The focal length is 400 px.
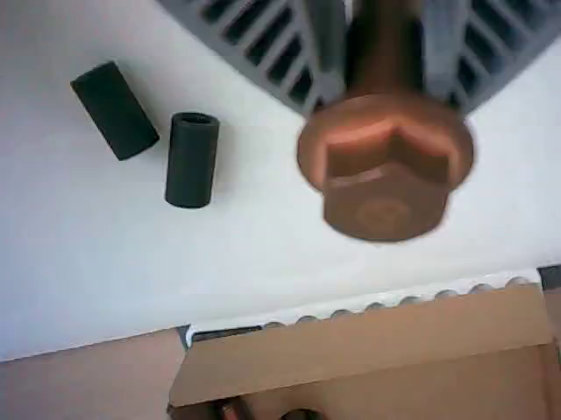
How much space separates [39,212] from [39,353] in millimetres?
103

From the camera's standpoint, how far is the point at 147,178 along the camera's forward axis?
311mm

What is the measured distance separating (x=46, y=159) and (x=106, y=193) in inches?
2.01

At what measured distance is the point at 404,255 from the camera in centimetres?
31.6

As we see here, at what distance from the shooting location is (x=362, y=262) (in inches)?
12.42

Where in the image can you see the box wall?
[367, 346]

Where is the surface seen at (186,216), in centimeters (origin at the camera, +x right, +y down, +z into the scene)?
(-6.7, 0.9, 31.3)

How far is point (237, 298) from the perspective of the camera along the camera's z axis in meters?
0.301

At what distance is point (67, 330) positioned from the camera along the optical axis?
28.3 cm

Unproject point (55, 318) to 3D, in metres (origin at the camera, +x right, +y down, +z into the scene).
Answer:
(-0.154, 0.081, 0.286)

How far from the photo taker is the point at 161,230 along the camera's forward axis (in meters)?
0.310

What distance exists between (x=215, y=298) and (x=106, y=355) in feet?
0.272

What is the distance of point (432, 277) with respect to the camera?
31.6 cm

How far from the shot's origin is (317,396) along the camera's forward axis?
0.936ft

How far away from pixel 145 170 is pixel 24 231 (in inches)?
3.92
